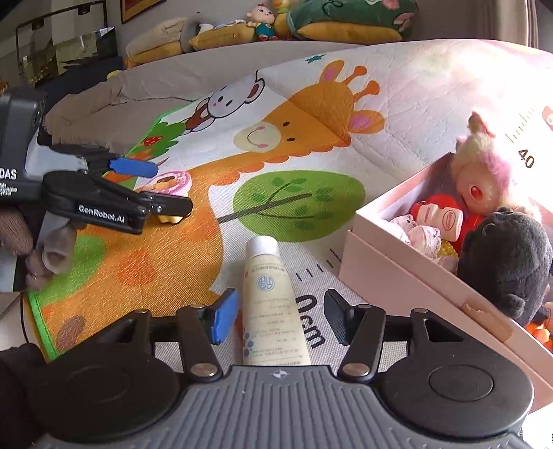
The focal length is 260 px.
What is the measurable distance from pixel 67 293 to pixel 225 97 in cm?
58.5

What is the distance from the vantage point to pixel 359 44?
78.2 centimetres

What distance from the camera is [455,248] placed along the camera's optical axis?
0.172 metres

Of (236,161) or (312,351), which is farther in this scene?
(236,161)

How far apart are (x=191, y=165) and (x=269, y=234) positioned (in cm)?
19.8

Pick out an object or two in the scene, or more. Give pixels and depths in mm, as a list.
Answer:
- pale cardboard box (408, 272): 142 mm
- cream tube (272, 304): 133 mm
- play mat (311, 114): 444 mm

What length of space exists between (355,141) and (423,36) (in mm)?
832

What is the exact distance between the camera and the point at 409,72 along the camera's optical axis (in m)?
0.315

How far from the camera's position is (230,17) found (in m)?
1.071

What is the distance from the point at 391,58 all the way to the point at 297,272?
1.296 feet

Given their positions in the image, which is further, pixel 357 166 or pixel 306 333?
pixel 357 166

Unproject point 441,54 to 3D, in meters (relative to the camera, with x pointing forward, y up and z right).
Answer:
(0.285, 0.295, 0.266)

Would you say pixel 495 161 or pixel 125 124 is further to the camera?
pixel 125 124

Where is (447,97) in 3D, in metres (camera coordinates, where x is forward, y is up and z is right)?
(0.286, 0.203, 0.250)

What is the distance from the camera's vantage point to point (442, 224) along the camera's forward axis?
169mm

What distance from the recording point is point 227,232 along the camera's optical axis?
0.249 metres

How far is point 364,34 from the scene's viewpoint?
73.1cm

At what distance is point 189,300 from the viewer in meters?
0.189
